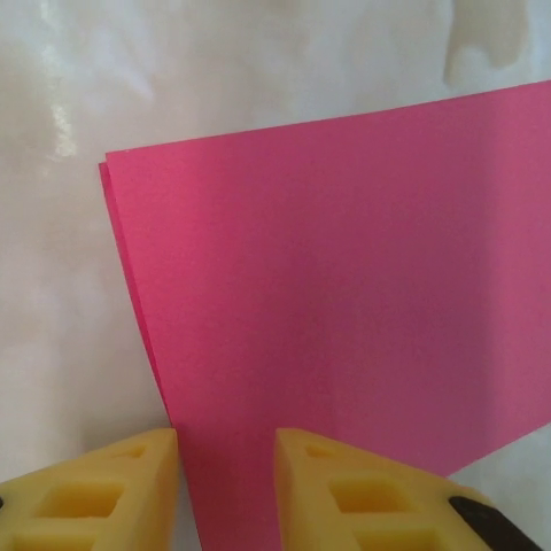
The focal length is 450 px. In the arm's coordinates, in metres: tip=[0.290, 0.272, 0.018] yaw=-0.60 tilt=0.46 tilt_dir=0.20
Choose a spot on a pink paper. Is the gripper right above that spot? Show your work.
Pink paper: at (369, 281)
Spot straight below the gripper: (215, 433)
Error right in the picture ≈ 0.039 m
Error up in the picture ≈ 0.033 m
Picture right, in the arm's axes = (cos(yaw), sin(yaw)) = (cos(-0.60), sin(-0.60)) = (0.825, -0.565)
Picture up, in the arm's axes = (-sin(yaw), cos(yaw)) = (0.565, 0.825)
Move = error right × picture right + error up × picture up = 0.039 × (0.825, -0.565) + 0.033 × (0.565, 0.825) = (0.051, 0.005) m
Target = tip + move = (0.290, 0.272) + (0.051, 0.005) = (0.341, 0.277) m
Distance to move = √(0.051² + 0.005²) = 0.051 m
Lined up (within 0.02 m)? 0.051 ≥ 0.02, so no
